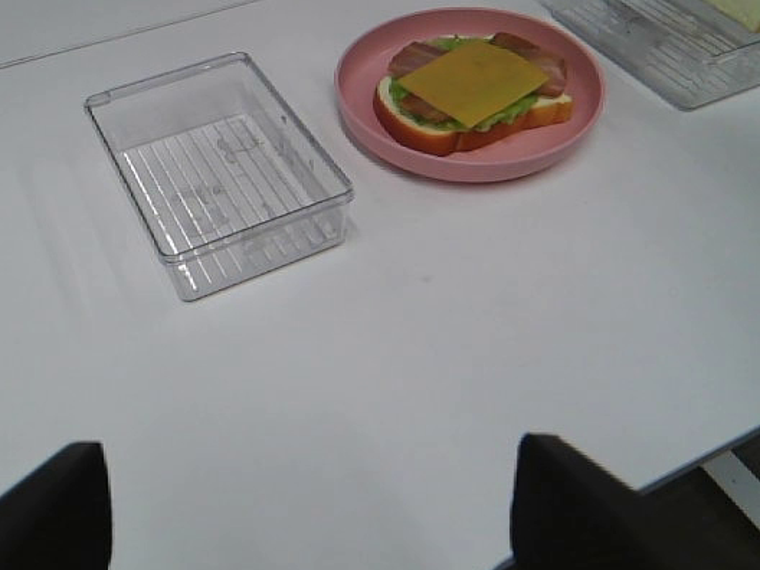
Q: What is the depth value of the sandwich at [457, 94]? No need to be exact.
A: 55 cm
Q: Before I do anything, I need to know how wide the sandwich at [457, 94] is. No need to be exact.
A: 15 cm
